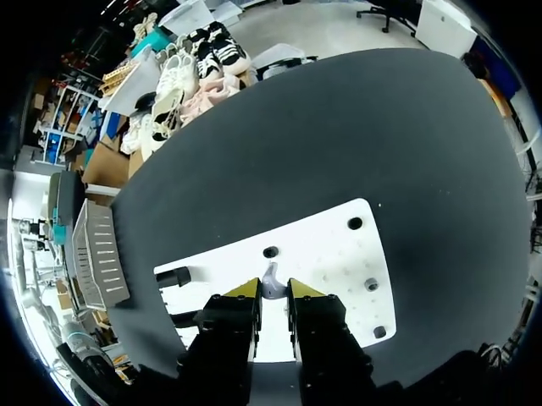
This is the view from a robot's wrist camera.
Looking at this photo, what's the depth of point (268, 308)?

Somewhere near 17 centimetres.

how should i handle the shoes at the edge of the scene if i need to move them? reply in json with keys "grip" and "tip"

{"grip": "hold each one gently by the heel or sides", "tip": "move them one at a time so the pile doesn't topple"}

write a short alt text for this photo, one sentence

a gripper holds a small grey object above a white board with holes in a cluttered room.

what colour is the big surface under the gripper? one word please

black

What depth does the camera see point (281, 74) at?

The camera is 18 centimetres from point (281, 74).

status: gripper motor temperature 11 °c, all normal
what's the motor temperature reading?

11 °c

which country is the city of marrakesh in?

morocco

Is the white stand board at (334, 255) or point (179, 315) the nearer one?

The white stand board at (334, 255) is closer to the camera.

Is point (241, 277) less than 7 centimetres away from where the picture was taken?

No.

